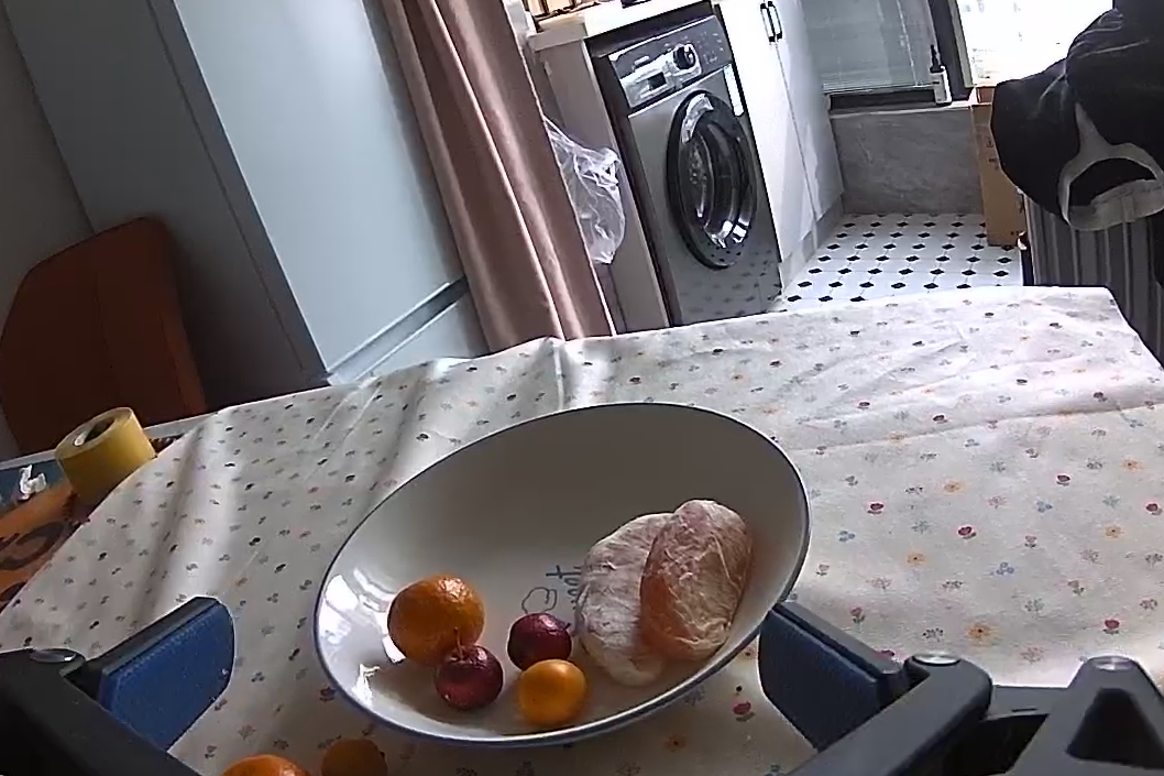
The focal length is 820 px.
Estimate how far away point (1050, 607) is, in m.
0.245
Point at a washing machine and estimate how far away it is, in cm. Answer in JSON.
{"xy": [673, 97], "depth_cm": 175.3}
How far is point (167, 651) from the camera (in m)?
0.110
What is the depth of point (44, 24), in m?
1.130
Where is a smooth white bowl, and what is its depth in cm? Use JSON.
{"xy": [508, 515], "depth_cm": 39.9}
